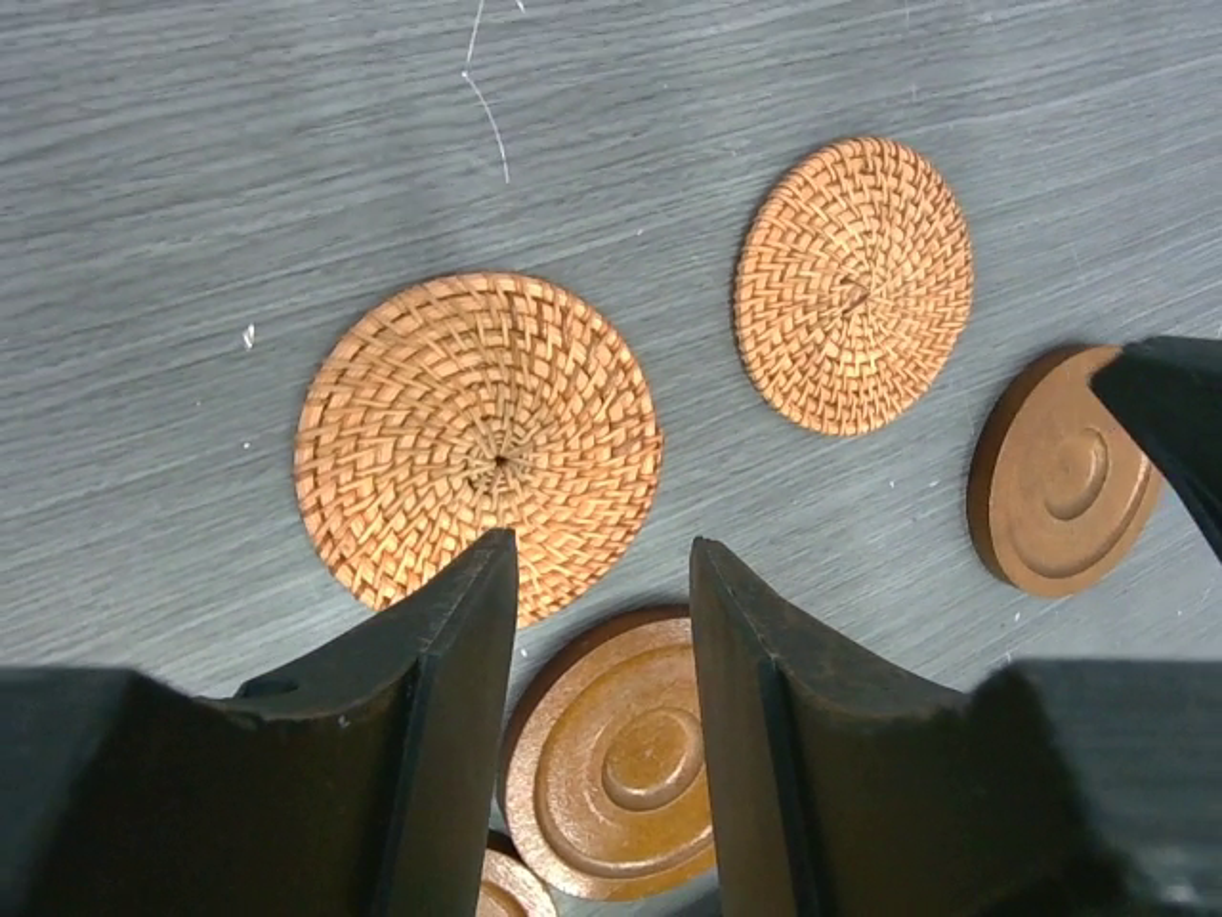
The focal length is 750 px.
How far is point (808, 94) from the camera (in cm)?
23.4
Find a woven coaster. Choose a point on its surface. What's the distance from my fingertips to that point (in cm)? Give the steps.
Where the fingertips would meet: at (600, 546), depth ≈ 14.9 cm
Woven coaster: at (854, 268), depth ≈ 24.9 cm
Forward = object depth - fingertip depth = 24.9 - 14.9 = 10.0 cm
Right of the fingertips ≈ 8.3 cm
Down from the fingertips ≈ -8.1 cm
Distance = √(forward² + right² + down²) = √(10.0² + 8.3² + (-8.1)²) = 15.3 cm
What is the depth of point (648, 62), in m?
0.21
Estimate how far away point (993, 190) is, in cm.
27.2
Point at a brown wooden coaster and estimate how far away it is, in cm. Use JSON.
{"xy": [510, 889], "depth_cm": 24.9}
